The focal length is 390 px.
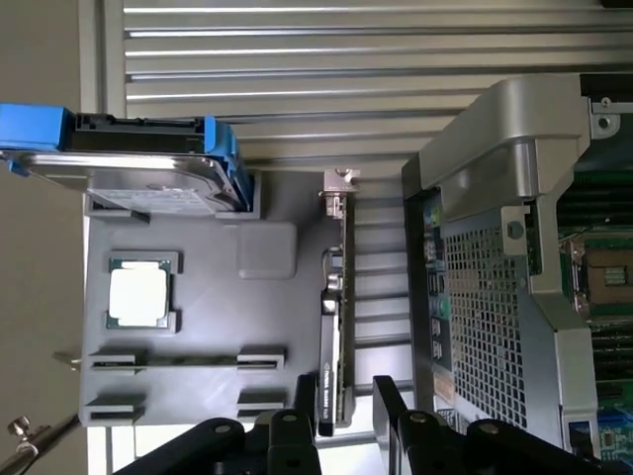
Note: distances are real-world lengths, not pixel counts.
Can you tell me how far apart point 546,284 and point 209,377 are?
25.0 centimetres

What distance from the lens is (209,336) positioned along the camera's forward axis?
0.316 meters

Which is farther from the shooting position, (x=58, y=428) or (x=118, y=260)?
(x=58, y=428)

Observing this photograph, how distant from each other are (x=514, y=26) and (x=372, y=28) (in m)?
0.140

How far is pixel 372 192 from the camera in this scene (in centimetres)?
34.3

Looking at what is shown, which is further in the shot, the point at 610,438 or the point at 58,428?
the point at 58,428

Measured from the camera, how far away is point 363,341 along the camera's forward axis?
1.093 feet

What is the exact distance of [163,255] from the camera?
30.8 cm

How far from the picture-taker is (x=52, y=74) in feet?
3.816

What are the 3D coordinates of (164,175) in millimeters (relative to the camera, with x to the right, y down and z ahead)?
(-75, -33, 193)

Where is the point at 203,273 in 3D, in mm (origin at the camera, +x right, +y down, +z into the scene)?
(-92, 26, 320)

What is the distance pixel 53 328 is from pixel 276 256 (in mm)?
1253

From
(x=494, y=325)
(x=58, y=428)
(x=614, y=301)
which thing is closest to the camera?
(x=494, y=325)

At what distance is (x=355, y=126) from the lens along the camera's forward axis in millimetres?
348

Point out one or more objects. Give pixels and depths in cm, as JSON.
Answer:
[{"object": "processor chip", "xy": [139, 295], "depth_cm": 30.0}, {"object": "hard drive", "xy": [149, 168], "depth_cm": 18.4}]

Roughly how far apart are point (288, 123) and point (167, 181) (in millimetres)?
167

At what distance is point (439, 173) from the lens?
0.257 metres

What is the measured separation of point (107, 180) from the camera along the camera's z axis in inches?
7.94
